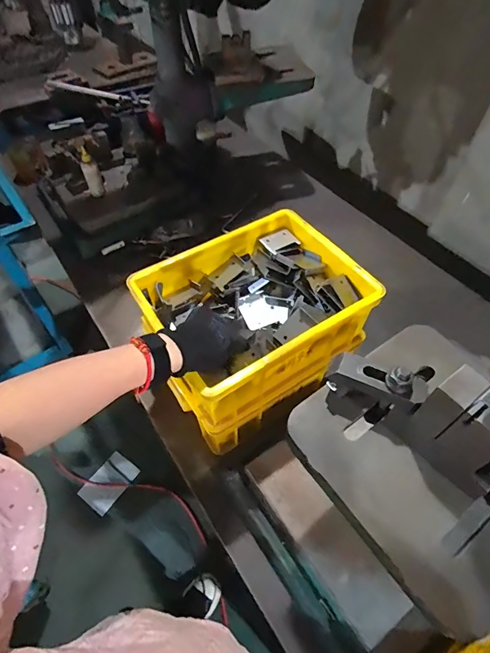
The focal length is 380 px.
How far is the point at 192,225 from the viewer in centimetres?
107.3

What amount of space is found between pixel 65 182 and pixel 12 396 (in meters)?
0.893

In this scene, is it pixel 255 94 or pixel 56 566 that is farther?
pixel 56 566

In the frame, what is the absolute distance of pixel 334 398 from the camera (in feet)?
1.438

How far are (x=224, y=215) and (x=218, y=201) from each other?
0.200 feet

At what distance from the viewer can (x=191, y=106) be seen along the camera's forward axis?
1.039m

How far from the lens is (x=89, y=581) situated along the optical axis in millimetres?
1151

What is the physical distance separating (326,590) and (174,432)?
0.344 m

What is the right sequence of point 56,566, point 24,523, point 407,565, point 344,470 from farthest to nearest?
point 56,566
point 344,470
point 407,565
point 24,523

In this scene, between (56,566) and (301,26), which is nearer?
(56,566)

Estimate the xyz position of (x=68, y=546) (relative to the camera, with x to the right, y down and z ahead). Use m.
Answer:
(-0.555, 0.692, 1.197)

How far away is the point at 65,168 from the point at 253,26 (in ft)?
3.437

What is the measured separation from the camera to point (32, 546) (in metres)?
0.280

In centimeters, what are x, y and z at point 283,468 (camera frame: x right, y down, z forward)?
(6.0, 22.2, 59.6)

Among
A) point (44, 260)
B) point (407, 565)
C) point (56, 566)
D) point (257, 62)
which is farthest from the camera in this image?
point (44, 260)

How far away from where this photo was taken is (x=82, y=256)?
3.295 feet

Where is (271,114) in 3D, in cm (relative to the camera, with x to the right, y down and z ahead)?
(12.3, -99.9, 179.4)

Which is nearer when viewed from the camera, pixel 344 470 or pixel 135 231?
pixel 344 470

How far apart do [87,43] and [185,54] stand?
3.481 ft

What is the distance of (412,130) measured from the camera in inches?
48.31

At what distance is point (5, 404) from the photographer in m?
0.317

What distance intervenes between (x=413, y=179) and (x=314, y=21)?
2.131 feet

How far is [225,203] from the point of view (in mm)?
1118
